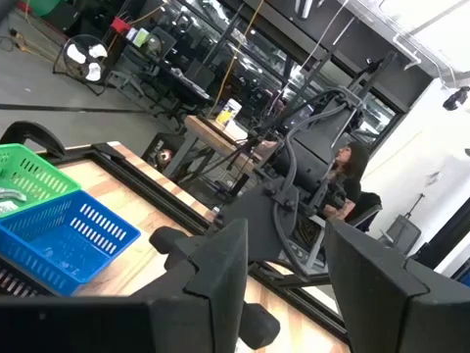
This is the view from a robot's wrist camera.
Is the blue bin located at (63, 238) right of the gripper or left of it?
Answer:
left
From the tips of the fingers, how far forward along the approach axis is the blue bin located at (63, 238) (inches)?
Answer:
11.4
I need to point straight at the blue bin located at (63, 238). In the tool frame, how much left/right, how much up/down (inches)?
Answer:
11.3 to the left, then 6.8 down
